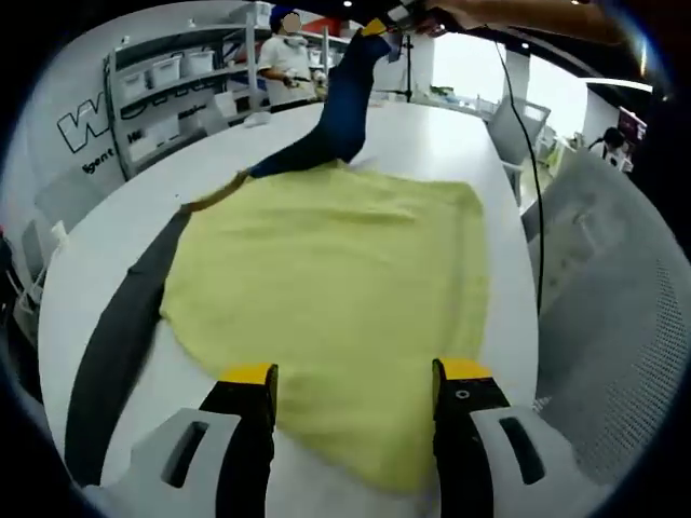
Estimate the depth separation of the white table @ (432, 135) relative to the blue sleeve @ (343, 108). A rough figure will do. Say it as you would aloud. -> Twenty-eight centimetres.
The white table @ (432, 135) to the blue sleeve @ (343, 108), how far? A rough figure will do. Say it as you would aloud. -> Forty-one centimetres.
What's the depth to the person @ (286, 65)? A rough figure will do. Say it as you would aloud. -> One hundred eleven centimetres.
From where this photo was taken, how far away is the yellow garment @ (335, 291)? A rough figure will do. Say it as you would aloud. -> Eighteen centimetres.
How far away does the spot at (463, 401) sit from the point where this was shot? A rough figure will do. Say it as you would aloud. -> Seven centimetres.
Guess how far the spot at (309, 309) is from the lens. A rough figure will do. Say it as you would aloud. -> Seventeen centimetres.
Please report how much more distance separates the camera from the spot at (165, 154) than from the spot at (373, 101). A rough figure will do. Say it as you would aloud. -> Twenty centimetres.
Which is at less depth: the spot at (216, 188) or the spot at (315, 217)? -> The spot at (315, 217).
